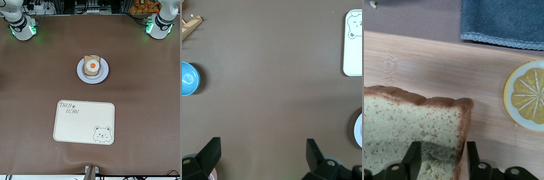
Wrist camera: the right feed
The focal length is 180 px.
Which is more close to camera, the surface at <534, 0> or the slice located at <384, 130>?
surface at <534, 0>
Estimate the distance from the camera to the surface at <387, 116>. Use centimeters.
16.2
Say the depth of the surface at <385, 50>. Use centimeters.
17.0
